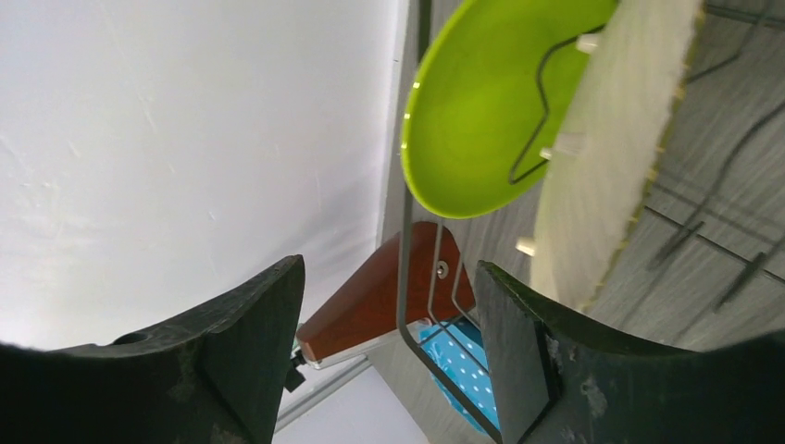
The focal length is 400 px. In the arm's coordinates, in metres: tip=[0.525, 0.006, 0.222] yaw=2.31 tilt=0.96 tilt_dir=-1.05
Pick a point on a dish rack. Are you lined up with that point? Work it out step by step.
Dish rack: at (764, 18)
Where the gripper would land if lowered straight down: (540, 189)
Offset right in the image: about 0.020 m
Offset up in the image: about 0.063 m
Image right, in the arm's axes = (cos(yaw), sin(yaw)) = (cos(2.31), sin(2.31)) = (-0.674, 0.739)
Image up, in the arm's axes = (-sin(yaw), cos(yaw)) = (-0.739, -0.674)
Move = offset right * image right + offset up * image up = 0.020 * (-0.674, 0.739) + 0.063 * (-0.739, -0.674) = (-0.060, -0.028) m
Target = tip + move = (0.525, 0.006) + (-0.060, -0.028) = (0.465, -0.022) m
Distance to move = sqrt((-0.060)^2 + (-0.028)^2) = 0.066 m
Lined up (within 0.02 m)? 0.066 >= 0.02, so no
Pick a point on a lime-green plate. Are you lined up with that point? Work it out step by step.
Lime-green plate: at (472, 116)
Where the gripper would land if lowered straight down: (540, 189)
Offset right in the image: about -0.051 m
Offset up in the image: about 0.017 m
Image right, in the arm's axes = (cos(yaw), sin(yaw)) = (cos(2.31), sin(2.31)) = (-0.674, 0.739)
Image up, in the arm's axes = (-sin(yaw), cos(yaw)) = (-0.739, -0.674)
Move = offset right * image right + offset up * image up = -0.051 * (-0.674, 0.739) + 0.017 * (-0.739, -0.674) = (0.022, -0.049) m
Target = tip + move = (0.525, 0.006) + (0.022, -0.049) = (0.547, -0.043) m
Distance to move = sqrt(0.022^2 + (-0.049)^2) = 0.054 m
Lined up (within 0.02 m)? 0.054 >= 0.02, so no
